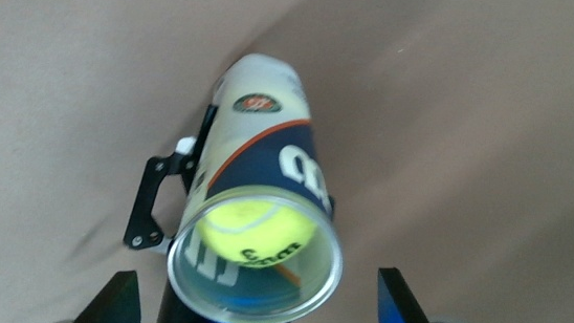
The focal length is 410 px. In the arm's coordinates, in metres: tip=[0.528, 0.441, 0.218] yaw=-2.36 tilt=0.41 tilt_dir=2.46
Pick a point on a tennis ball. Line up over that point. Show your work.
Tennis ball: pixel (257, 234)
Spot straight below the gripper: (259, 237)
Gap right in the image ≈ -0.001 m
Gap up in the image ≈ 0.002 m
Image right, in the arm's axes = (cos(yaw), sin(yaw)) = (cos(-2.36), sin(-2.36)) = (-0.710, -0.704)
Image up, in the arm's axes = (-sin(yaw), cos(yaw)) = (0.704, -0.710)
Move = gap right × image right + gap up × image up = -0.001 × (-0.710, -0.704) + 0.002 × (0.704, -0.710) = (0.002, -0.001) m
New position = tip + move = (0.528, 0.441) + (0.002, -0.001) = (0.530, 0.440) m
Distance to move = √(0.002² + (-0.001)²) = 0.002 m
Lined up before moving (within 0.02 m)? 0.002 < 0.02, so yes
